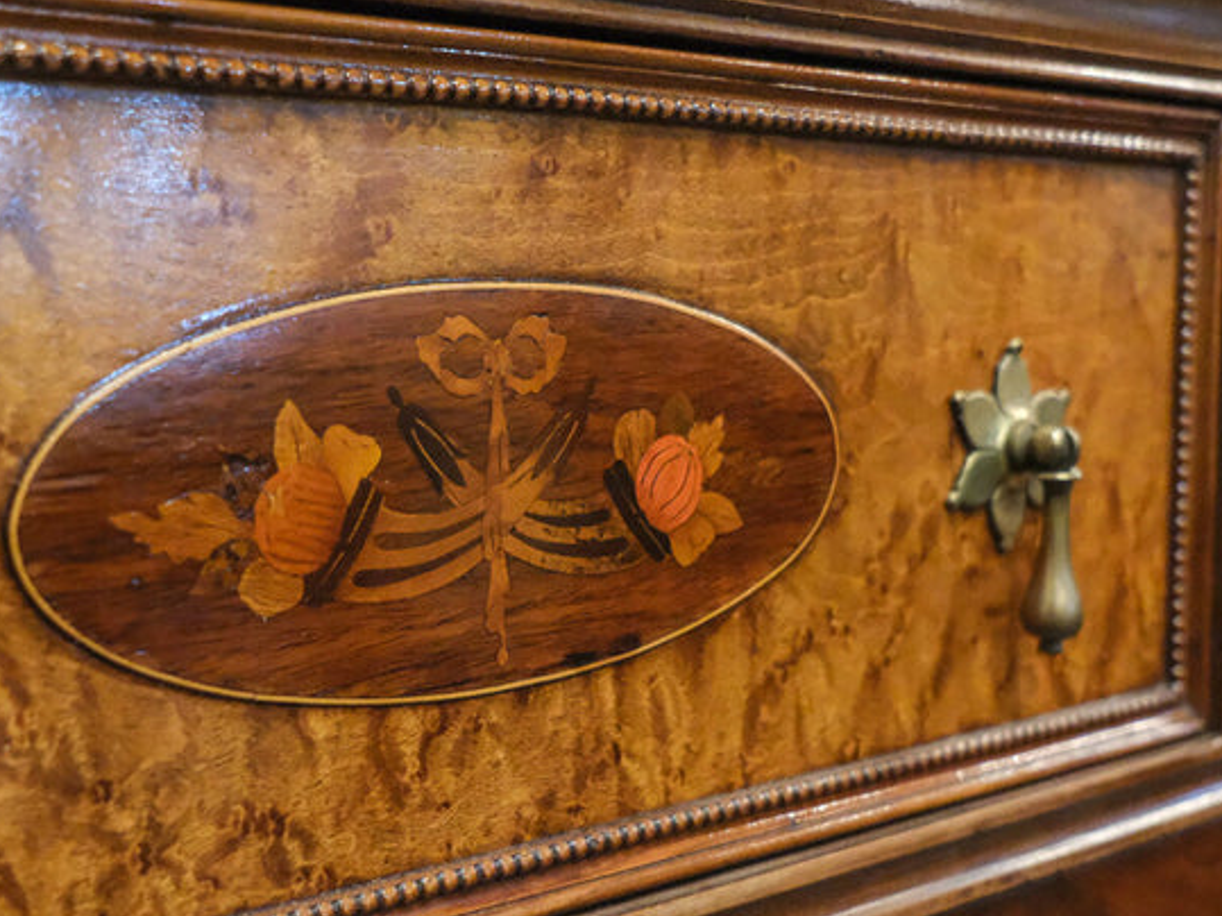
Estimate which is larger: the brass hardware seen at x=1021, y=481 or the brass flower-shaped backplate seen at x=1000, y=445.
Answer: brass hardware
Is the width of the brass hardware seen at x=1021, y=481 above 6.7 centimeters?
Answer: No
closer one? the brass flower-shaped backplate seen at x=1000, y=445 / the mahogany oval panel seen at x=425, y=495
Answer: mahogany oval panel
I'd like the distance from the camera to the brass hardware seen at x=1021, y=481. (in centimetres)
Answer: 45.4
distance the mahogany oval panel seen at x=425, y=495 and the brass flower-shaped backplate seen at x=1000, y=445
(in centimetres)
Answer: 15.6
